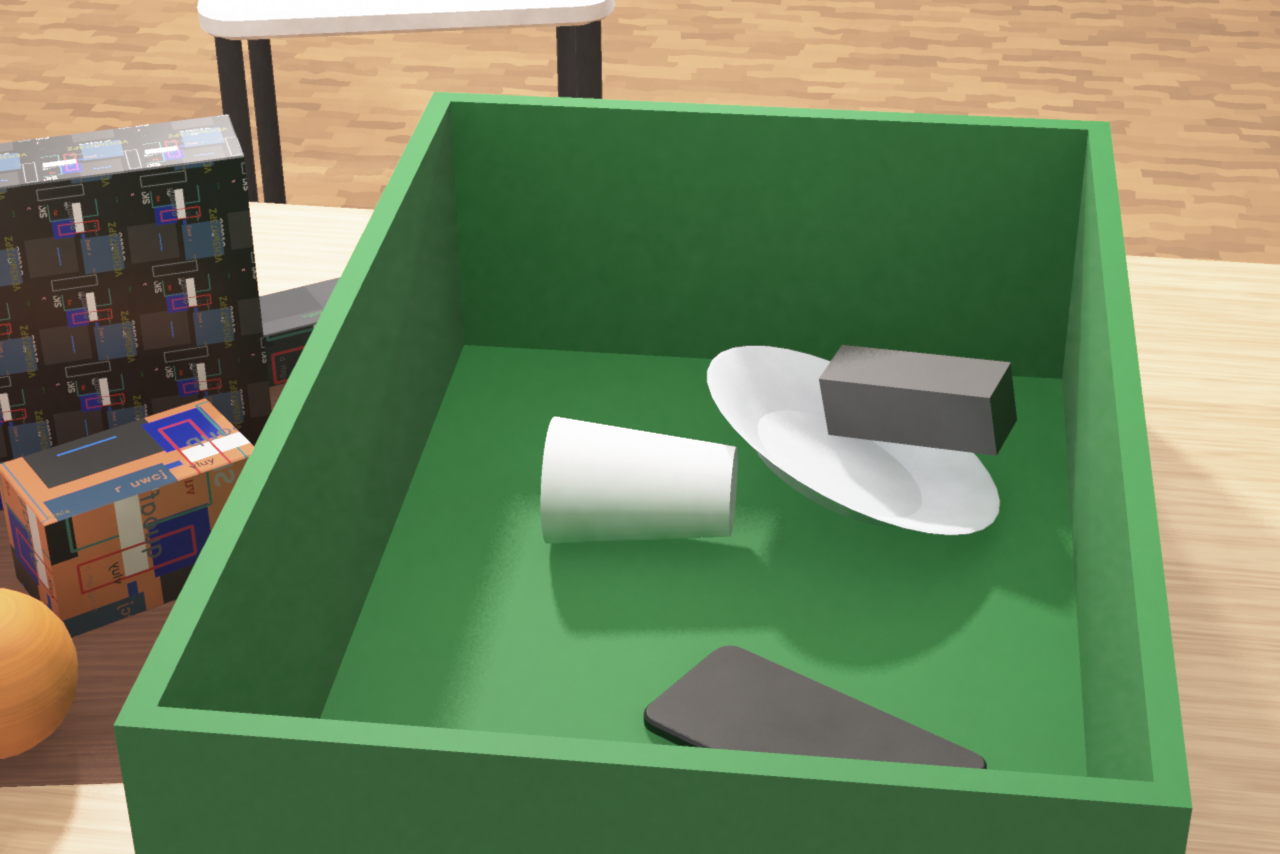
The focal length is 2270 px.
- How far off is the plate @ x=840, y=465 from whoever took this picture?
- 1.27 meters
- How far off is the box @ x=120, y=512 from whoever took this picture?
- 1.17 meters
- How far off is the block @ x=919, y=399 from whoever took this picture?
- 1.25 meters
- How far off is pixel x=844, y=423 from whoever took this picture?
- 1.29 meters
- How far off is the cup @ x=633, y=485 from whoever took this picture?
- 1.21 meters
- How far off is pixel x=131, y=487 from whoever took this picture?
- 1.17 meters
